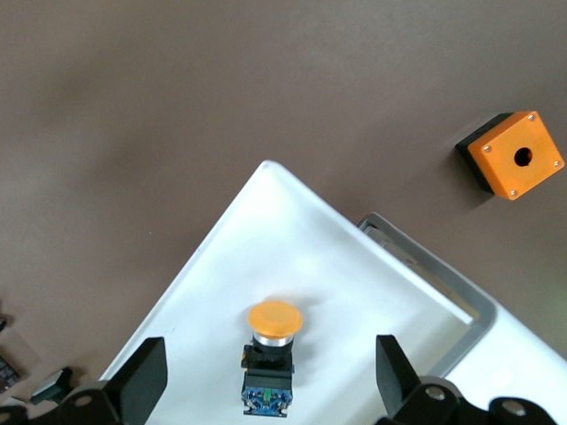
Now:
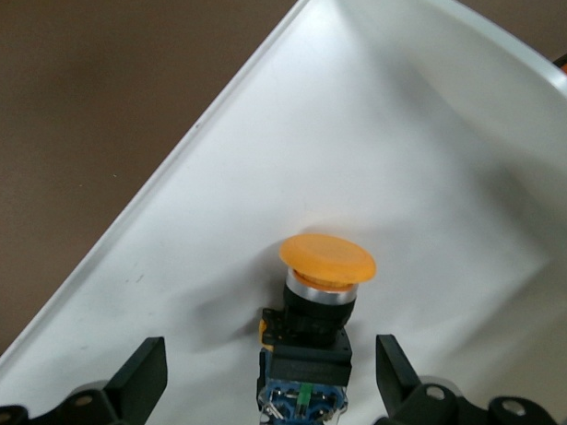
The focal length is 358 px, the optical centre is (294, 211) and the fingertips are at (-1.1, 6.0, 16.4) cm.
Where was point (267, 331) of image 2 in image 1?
[244, 360]
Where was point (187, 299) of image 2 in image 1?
[200, 341]
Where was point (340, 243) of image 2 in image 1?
[285, 307]
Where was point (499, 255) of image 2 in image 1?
[390, 307]
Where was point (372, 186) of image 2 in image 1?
[304, 271]
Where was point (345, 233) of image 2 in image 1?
[289, 299]
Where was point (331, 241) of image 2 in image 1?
[280, 305]
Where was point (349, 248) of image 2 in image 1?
[288, 312]
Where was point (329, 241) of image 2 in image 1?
[279, 305]
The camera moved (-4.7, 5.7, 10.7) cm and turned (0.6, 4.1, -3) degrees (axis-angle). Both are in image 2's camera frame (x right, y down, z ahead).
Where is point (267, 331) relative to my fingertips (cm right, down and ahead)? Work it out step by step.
Match in image 1: (244, 360)
Lens distortion: small
With the camera's turn undone = (244, 360) rotated by (-0.6, -4.1, 3) degrees = (209, 363)
Disparity in x = 209 - 267 = -58 px
Pixels from centre = 209 - 294 = -85 px
Depth = (focal length · move right - pixels from centre · move ahead) / disparity = (358 · (-4.7) - (-85) · 10.7) / (-58) = (-1682.6 - (-909.5)) / (-58) = -773.1 / (-58) = 13.3 cm
Right of the camera = (x - centre x) · depth / focal length = (267 - 294) · 13.3 / 358 = -1.0 cm
Down from the camera = (y - centre y) · depth / focal length = (331 - 211) · 13.3 / 358 = 4.5 cm
Offset = (right, down, depth) - fingertips = (-1.0, 4.5, 13.3) - (-1.1, 6.0, 16.4) = (0.1, -1.5, -3.1) cm
Between the fingers? no
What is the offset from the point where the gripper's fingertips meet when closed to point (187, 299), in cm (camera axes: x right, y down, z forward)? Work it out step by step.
Match in image 1: (200, 341)
Lens distortion: small
With the camera's turn undone = (200, 341) rotated by (-0.6, -4.1, 3) degrees = (165, 342)
Disparity in y = 342 - 299 = 43 px
Pixels from centre = 342 - 211 = 131 px
Depth = (focal length · move down - pixels from centre · move ahead) / disparity = (358 · 5.7 - 131 · 10.7) / 43 = (2040.6 - 1401.7) / 43 = 638.9 / 43 = 14.9 cm
Right of the camera = (x - centre x) · depth / focal length = (187 - 294) · 14.9 / 358 = -4.5 cm
Down from the camera = (y - centre y) · depth / focal length = (299 - 211) · 14.9 / 358 = 3.7 cm
Offset = (right, down, depth) - fingertips = (-4.5, 3.7, 14.9) - (-1.1, 6.0, 16.4) = (-3.4, -2.3, -1.5) cm
Between the fingers? no
